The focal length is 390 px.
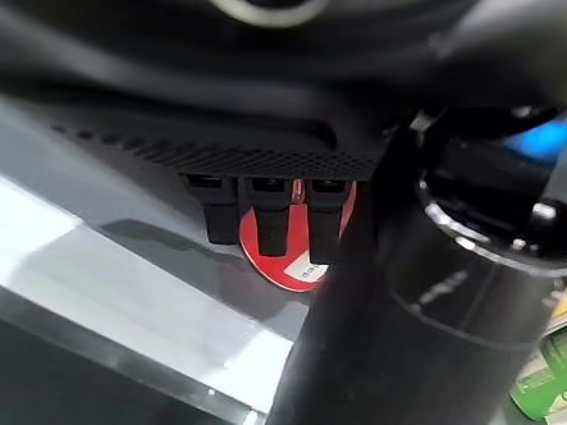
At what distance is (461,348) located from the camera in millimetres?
60

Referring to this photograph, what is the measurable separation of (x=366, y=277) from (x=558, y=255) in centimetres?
2.9

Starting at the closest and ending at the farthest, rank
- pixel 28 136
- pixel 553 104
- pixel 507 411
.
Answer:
1. pixel 553 104
2. pixel 28 136
3. pixel 507 411

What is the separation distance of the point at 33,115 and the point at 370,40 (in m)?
0.052

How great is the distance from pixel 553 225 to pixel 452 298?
0.77 inches

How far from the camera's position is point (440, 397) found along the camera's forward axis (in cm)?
6.3

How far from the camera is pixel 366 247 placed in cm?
6.8

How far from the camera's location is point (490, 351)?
5.9 centimetres

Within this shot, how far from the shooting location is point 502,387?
6.3 cm

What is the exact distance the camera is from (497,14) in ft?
0.148

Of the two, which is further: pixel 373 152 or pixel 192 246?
pixel 192 246

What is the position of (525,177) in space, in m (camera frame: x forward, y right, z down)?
(0.058, 0.038, -0.005)

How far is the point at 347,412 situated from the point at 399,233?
0.036 metres

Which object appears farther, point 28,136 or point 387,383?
point 28,136

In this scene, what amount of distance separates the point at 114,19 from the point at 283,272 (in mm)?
179

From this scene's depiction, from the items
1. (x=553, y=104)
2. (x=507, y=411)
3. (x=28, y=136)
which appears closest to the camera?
(x=553, y=104)

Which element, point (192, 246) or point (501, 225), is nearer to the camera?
point (501, 225)

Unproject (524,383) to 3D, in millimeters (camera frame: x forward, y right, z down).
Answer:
(314, 211, 150)

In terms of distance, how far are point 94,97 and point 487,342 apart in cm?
7.1

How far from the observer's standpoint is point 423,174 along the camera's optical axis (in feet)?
0.196

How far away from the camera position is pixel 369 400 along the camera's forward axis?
67 mm

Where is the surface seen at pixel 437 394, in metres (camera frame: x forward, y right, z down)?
(0.063, 0.027, 0.032)

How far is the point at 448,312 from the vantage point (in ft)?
0.192
